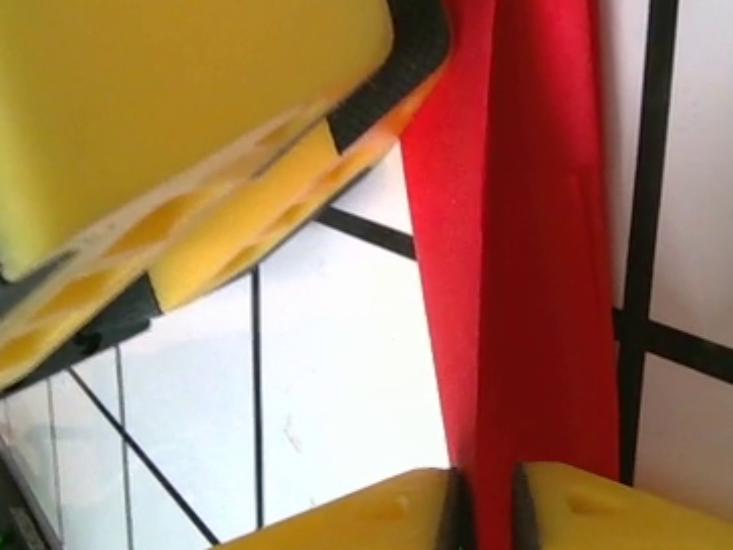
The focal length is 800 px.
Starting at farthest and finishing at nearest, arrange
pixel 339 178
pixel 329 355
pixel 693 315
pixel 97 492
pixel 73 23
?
1. pixel 97 492
2. pixel 329 355
3. pixel 339 178
4. pixel 693 315
5. pixel 73 23

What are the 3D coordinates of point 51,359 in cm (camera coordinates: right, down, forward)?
(-4.8, 1.3, 13.0)

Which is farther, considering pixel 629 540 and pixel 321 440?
pixel 321 440

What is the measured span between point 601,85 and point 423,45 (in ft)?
0.08

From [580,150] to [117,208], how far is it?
5.2cm

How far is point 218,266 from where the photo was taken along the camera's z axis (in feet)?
0.40

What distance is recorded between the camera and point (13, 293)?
6.9cm

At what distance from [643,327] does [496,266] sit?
0.065ft

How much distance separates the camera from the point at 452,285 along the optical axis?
110mm

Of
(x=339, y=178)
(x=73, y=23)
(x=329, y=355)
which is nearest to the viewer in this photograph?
(x=73, y=23)

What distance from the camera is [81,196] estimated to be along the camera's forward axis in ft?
0.21

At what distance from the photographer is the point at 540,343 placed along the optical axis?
0.10 meters

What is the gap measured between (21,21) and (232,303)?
0.426 feet

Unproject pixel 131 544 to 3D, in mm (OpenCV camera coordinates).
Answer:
(-80, 93, 295)

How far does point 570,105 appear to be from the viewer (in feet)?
0.29

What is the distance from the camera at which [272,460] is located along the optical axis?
18.5cm

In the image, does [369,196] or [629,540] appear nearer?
[629,540]

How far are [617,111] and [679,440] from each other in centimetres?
3.9

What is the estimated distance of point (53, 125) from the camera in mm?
64

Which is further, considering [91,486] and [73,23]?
[91,486]

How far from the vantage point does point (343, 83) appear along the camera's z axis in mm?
74

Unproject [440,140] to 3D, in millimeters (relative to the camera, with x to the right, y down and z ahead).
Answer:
(10, -19, 109)
